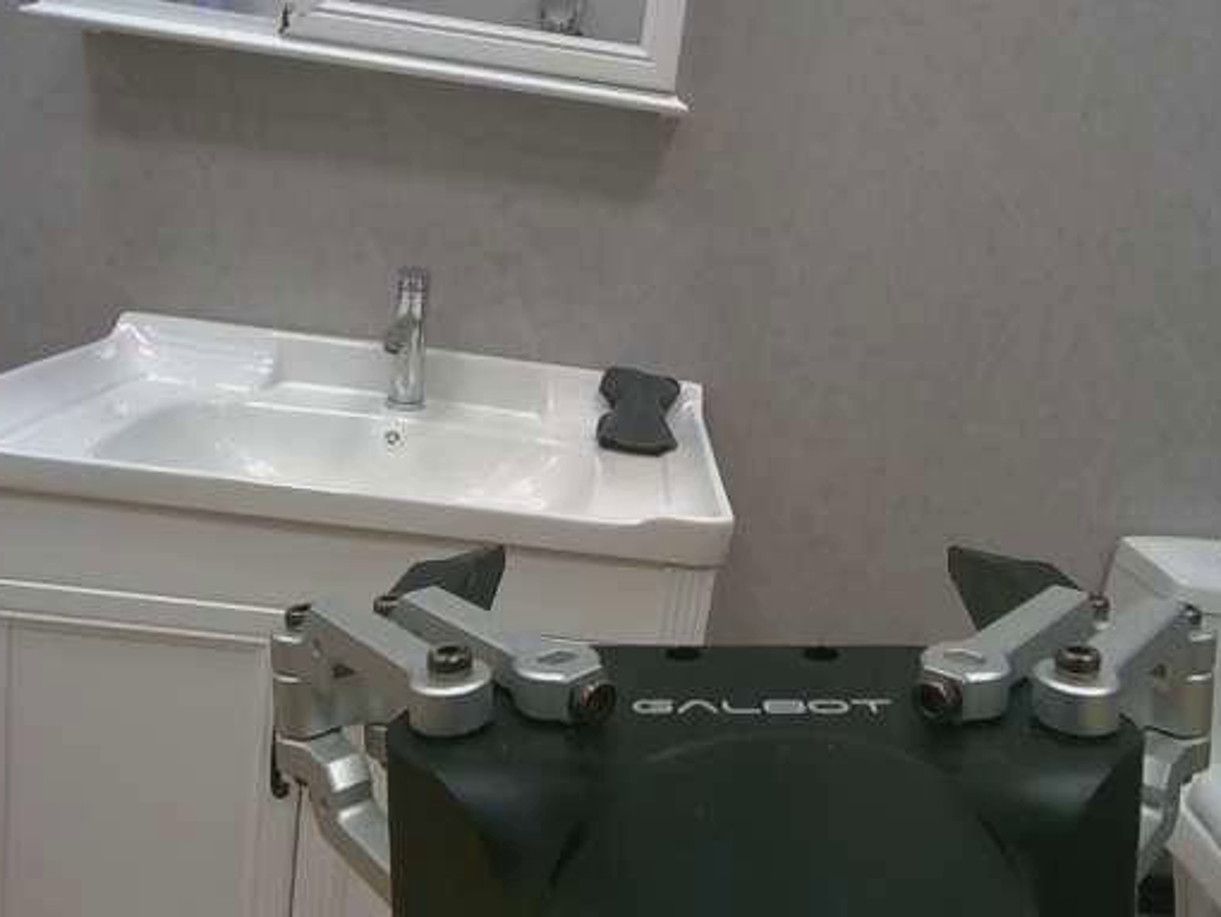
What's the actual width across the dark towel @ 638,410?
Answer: 8.2 cm
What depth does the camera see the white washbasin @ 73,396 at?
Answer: 108.3 cm
